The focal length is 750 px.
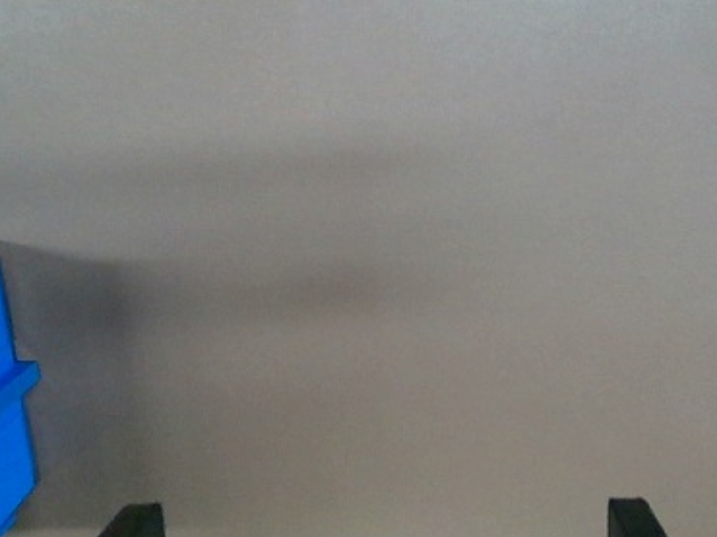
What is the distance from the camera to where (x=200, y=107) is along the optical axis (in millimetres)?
615

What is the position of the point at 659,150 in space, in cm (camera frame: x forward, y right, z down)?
(57.7, 24.2, -9.5)

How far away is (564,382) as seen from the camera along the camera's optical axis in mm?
650

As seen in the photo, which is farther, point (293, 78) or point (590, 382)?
point (590, 382)

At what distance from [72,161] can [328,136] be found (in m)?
0.215

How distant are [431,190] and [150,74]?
0.797 ft

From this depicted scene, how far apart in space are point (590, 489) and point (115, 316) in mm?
455

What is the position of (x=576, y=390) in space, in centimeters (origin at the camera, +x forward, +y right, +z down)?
(65.1, 19.3, 10.8)

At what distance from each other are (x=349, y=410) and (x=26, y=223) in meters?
0.321

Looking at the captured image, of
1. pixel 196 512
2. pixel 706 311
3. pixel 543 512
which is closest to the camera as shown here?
pixel 706 311

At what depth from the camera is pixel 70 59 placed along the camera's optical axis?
2.022 ft

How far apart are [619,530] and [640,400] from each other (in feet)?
1.808

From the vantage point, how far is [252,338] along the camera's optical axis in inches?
26.52

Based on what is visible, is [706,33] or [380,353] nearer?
[706,33]

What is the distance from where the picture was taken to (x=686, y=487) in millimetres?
667

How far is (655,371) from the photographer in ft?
2.086

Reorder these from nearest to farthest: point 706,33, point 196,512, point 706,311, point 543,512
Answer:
1. point 706,33
2. point 706,311
3. point 543,512
4. point 196,512

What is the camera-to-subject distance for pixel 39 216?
2.172ft

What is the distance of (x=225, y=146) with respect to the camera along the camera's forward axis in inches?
24.50

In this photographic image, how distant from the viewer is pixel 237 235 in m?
0.646

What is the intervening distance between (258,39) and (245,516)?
0.439m

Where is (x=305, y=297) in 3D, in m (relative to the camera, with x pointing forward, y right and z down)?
(0.655, -0.044, 0.024)

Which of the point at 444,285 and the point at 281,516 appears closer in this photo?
the point at 444,285
